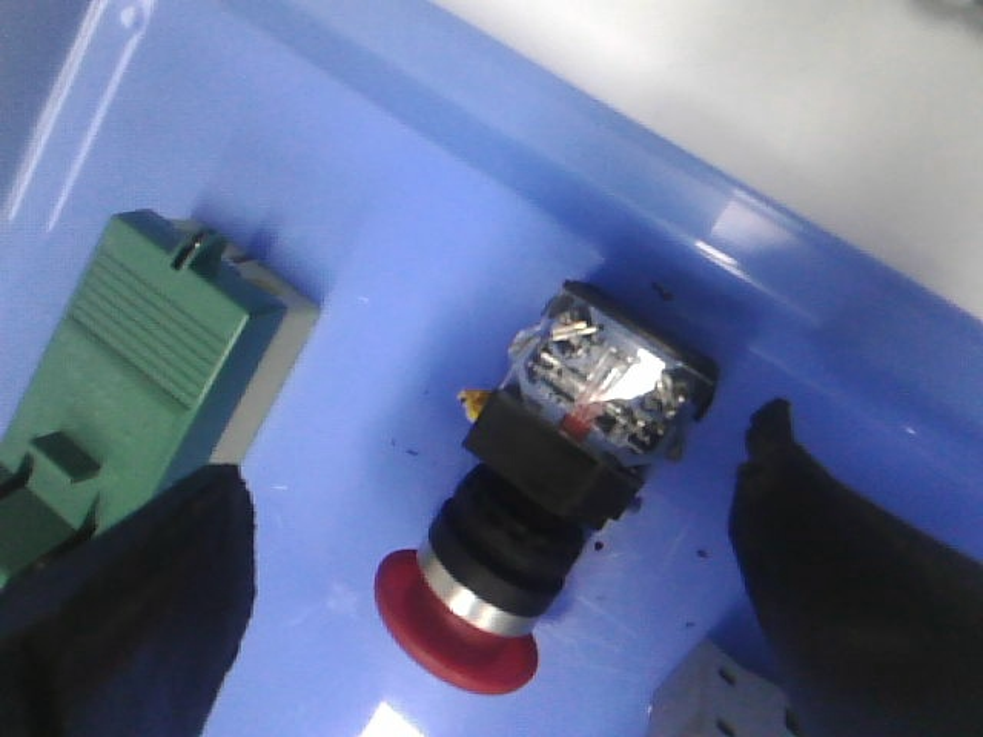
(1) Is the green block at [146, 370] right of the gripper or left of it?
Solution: left
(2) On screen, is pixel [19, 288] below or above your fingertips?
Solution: above
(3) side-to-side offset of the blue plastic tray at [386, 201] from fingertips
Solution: 2.2 cm to the left
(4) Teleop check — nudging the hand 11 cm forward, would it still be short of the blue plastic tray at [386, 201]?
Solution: no
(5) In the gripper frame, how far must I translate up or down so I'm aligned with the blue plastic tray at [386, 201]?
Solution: 4.1 cm up
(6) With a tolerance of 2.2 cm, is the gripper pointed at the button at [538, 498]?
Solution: yes
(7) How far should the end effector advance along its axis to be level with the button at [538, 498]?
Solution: 1.8 cm
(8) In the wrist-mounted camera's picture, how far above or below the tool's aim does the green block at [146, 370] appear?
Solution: 1.2 cm up
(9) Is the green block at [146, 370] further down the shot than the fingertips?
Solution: no
